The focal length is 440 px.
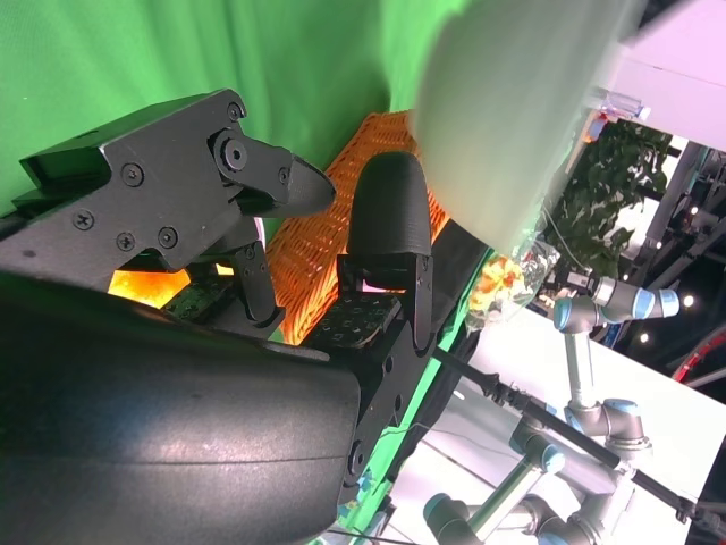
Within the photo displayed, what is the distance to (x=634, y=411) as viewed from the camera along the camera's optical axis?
1403 millimetres

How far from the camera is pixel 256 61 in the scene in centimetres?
28.2

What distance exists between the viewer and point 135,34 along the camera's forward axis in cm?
20.9

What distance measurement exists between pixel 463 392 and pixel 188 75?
1408 mm

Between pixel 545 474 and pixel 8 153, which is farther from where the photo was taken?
pixel 545 474

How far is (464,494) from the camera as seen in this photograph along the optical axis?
1.56m

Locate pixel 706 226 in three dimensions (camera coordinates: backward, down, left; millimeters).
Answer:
(-4434, -463, -3432)

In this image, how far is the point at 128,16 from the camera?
0.20 m

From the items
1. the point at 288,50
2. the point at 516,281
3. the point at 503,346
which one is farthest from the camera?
the point at 503,346

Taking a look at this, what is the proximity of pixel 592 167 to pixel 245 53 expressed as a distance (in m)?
3.56

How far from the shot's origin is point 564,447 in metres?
1.30

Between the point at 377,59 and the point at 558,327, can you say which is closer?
the point at 377,59

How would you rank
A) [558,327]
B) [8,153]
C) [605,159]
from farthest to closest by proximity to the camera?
[605,159], [558,327], [8,153]

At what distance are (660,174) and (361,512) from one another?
3438 millimetres

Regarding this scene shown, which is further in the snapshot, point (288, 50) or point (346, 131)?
point (346, 131)

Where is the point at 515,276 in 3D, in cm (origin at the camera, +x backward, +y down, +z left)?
(-95.9, 1.0, -31.9)

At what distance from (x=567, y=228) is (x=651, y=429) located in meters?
2.07

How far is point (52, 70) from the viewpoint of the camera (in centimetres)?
18.6

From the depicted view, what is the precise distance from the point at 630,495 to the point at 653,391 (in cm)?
43.9

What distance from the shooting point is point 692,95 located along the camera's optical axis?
190.7 cm

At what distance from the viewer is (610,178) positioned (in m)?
3.30

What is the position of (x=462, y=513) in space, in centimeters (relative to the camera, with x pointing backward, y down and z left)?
(-124.2, 68.7, -26.5)

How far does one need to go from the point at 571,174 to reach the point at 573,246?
0.55 m
